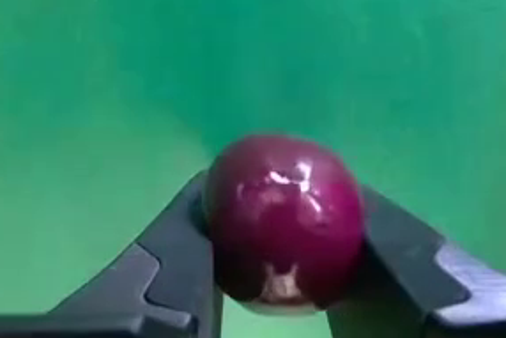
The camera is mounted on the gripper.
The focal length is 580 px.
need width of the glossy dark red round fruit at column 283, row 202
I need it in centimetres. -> 2 centimetres
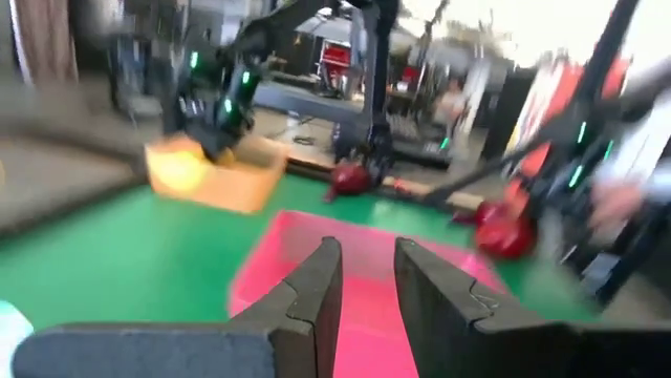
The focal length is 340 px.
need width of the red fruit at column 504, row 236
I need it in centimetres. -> 7 centimetres
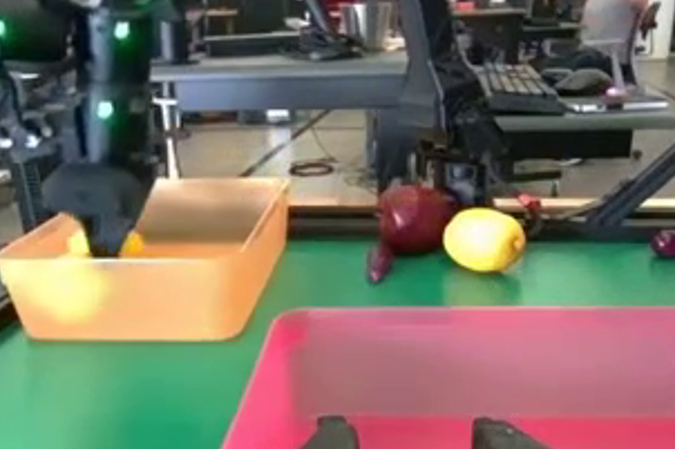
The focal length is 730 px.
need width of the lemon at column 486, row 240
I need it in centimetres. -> 7 centimetres
